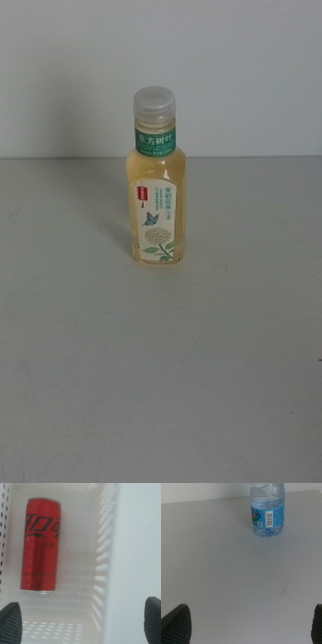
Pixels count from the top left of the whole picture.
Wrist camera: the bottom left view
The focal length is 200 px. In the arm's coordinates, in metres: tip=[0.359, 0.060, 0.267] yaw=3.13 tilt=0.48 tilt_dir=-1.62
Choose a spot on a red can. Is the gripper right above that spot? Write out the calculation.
Red can: pixel (41, 545)
Going straight down, the gripper lands at: (80, 597)
Gap right in the picture: about -0.051 m
Gap up in the picture: about 0.075 m
Picture right, in the arm's axes = (cos(yaw), sin(yaw)) = (cos(3.13), sin(3.13)) = (-1.000, 0.012)
Picture up, in the arm's axes = (-sin(yaw), cos(yaw)) = (-0.012, -1.000)
Move = gap right * picture right + gap up * picture up = -0.051 * (-1.000, 0.012) + 0.075 * (-0.012, -1.000) = (0.050, -0.076) m
Goal = tip + move = (0.359, 0.060) + (0.050, -0.076) = (0.409, -0.016) m
Distance to move = sqrt(0.050^2 + (-0.076)^2) = 0.091 m
Lined up (within 0.02 m)? 0.091 >= 0.02, so no
